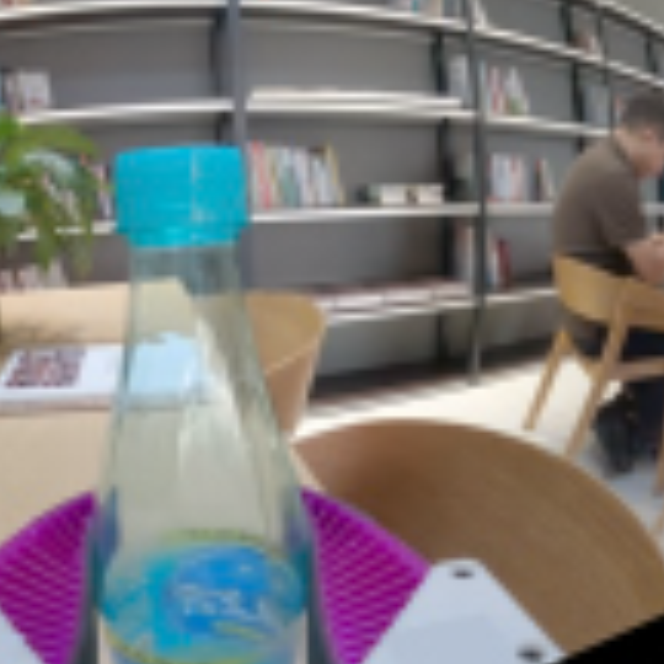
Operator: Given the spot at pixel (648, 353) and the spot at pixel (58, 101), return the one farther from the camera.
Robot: That would be the spot at pixel (58, 101).
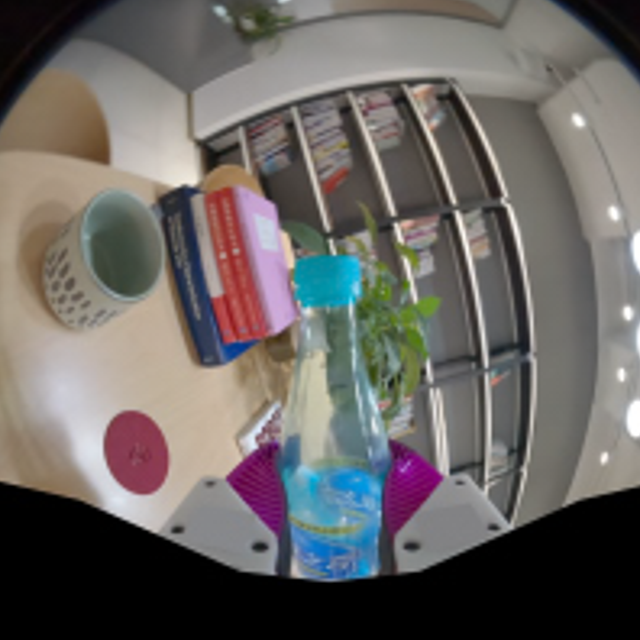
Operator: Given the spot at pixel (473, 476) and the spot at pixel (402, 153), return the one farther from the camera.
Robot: That would be the spot at pixel (473, 476).
